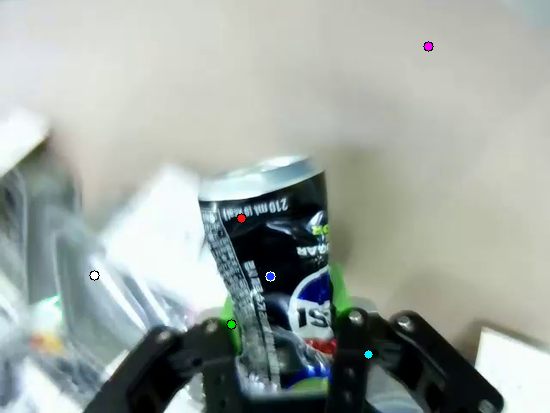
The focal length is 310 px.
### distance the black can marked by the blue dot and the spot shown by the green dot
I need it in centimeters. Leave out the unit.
2.4

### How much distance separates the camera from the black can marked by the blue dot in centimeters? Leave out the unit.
10.4

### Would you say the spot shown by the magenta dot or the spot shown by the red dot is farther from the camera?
spot shown by the magenta dot

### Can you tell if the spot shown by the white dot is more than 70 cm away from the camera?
No.

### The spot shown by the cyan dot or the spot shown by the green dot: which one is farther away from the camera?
spot shown by the green dot

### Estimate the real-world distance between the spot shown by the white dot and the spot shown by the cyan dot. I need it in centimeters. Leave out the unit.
36.9

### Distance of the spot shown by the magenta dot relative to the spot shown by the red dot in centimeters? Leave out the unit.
23.3

